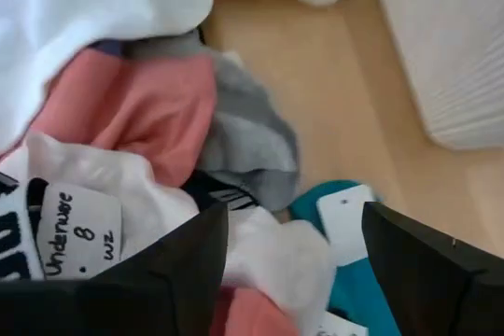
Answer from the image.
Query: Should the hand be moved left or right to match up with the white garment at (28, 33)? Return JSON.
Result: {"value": "left"}
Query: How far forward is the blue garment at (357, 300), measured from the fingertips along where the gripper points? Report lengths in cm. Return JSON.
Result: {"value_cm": 5.5}
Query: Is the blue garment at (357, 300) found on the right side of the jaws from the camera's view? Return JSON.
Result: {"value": true}
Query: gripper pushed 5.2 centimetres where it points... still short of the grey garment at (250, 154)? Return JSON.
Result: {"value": true}
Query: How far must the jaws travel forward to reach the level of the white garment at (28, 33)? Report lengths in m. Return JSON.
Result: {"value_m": 0.081}
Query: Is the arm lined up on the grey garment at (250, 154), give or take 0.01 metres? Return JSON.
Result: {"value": false}
